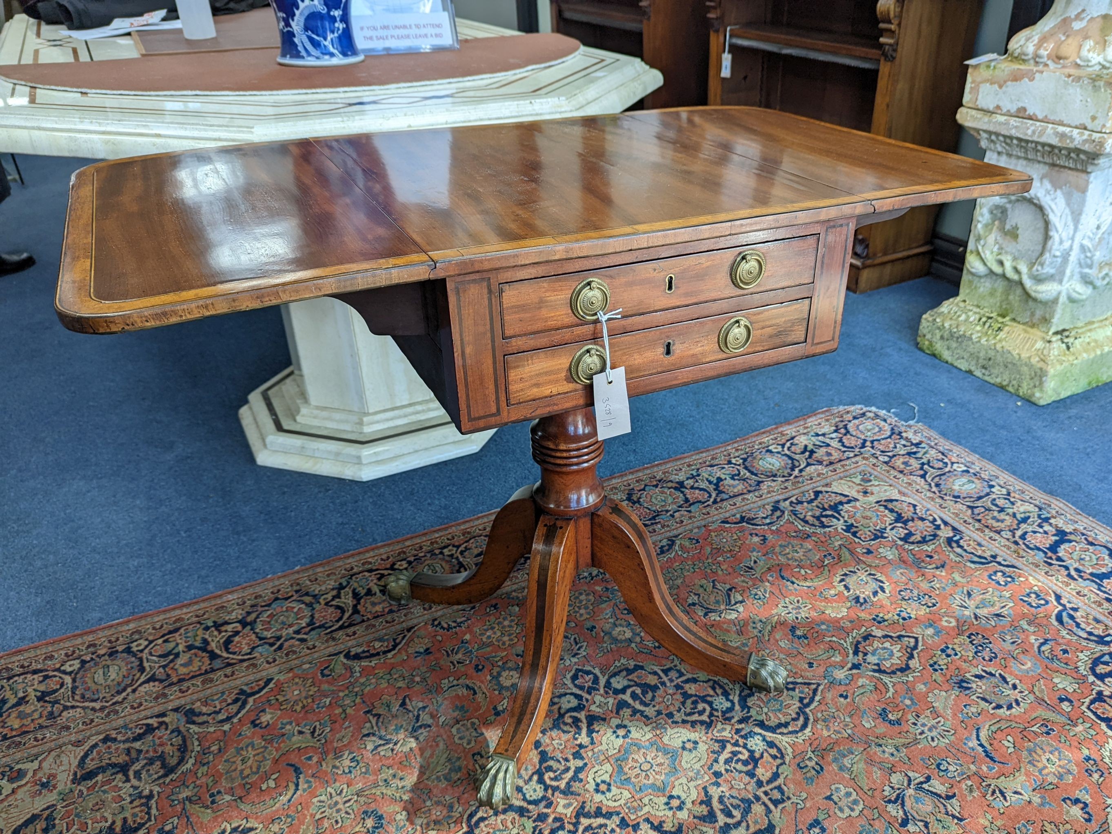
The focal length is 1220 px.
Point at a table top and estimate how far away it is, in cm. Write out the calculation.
Location: (460, 203)
Endpoints: (64, 247), (1019, 174)
Size in the image = sqrt((1019 - 64)^2 + (247 - 174)^2) = 958 px
Real size ≈ 95.0 cm
Depth = focal length * real size / size in the image = 1220 * 95.0 / 958 = 121.0 cm
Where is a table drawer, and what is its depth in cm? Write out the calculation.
Location: (655, 285)
Endpoints: (503, 310), (814, 258)
Size in the image = sqrt((814 - 503)^2 + (310 - 258)^2) = 315 px
Real size ≈ 31.1 cm
Depth = focal length * real size / size in the image = 1220 * 31.1 / 315 = 120.5 cm
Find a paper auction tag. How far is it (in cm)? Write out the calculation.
Location: (611, 404)
Endpoints: (611, 437), (612, 369)
Size in the image = sqrt((612 - 611)^2 + (437 - 369)^2) = 68 px
Real size ≈ 6.9 cm
Depth = focal length * real size / size in the image = 1220 * 6.9 / 68 = 123.8 cm
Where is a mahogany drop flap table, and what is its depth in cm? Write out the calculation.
Location: (527, 299)
Endpoints: (64, 262), (1026, 189)
Size in the image = sqrt((1026 - 64)^2 + (262 - 189)^2) = 965 px
Real size ≈ 96.8 cm
Depth = focal length * real size / size in the image = 1220 * 96.8 / 965 = 122.4 cm
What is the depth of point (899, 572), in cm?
177.6
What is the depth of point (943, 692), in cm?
154.2
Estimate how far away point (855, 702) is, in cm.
152.8
